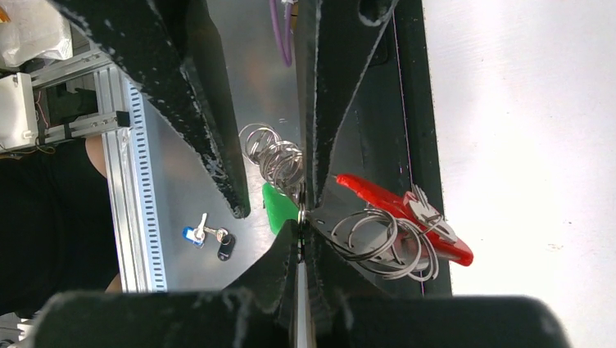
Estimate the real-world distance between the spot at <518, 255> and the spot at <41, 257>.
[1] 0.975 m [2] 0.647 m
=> [1] 0.975 m
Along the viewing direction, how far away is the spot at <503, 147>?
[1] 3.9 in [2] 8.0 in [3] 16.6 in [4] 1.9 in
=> [3] 16.6 in
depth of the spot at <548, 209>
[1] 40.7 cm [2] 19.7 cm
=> [1] 40.7 cm
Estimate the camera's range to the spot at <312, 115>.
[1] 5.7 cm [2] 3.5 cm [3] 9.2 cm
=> [3] 9.2 cm
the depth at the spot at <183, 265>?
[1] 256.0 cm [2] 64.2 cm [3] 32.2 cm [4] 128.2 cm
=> [2] 64.2 cm
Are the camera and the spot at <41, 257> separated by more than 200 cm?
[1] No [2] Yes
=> [1] No
